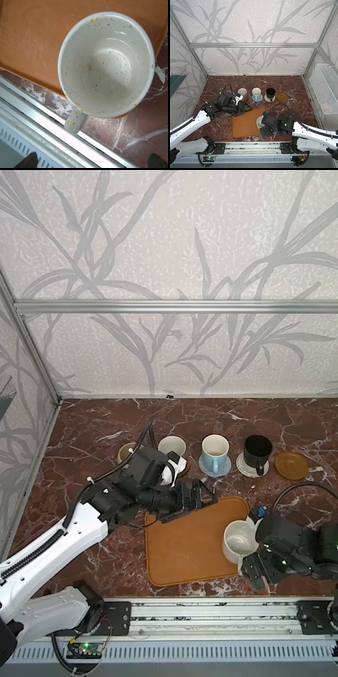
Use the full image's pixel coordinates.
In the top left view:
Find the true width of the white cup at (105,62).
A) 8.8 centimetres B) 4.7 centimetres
A)
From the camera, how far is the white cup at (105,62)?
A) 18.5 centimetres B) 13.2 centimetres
A)
